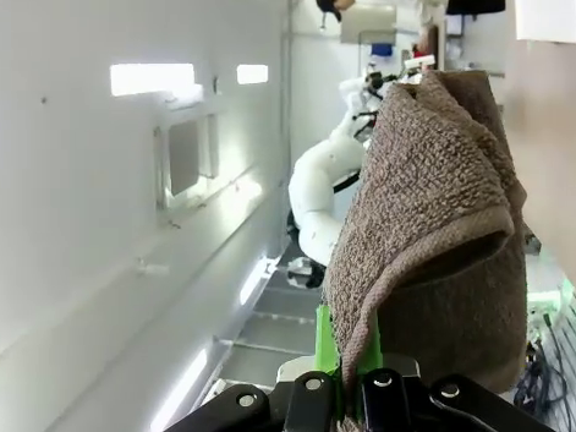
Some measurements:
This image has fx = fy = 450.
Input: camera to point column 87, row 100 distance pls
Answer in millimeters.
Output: 2162
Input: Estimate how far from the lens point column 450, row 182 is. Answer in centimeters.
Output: 11.4
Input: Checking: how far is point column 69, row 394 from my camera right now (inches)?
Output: 81.6
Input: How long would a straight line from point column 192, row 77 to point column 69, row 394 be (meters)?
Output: 2.438
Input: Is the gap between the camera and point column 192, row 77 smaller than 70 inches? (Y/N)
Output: N
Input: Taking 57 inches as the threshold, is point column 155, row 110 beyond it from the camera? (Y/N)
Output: Y
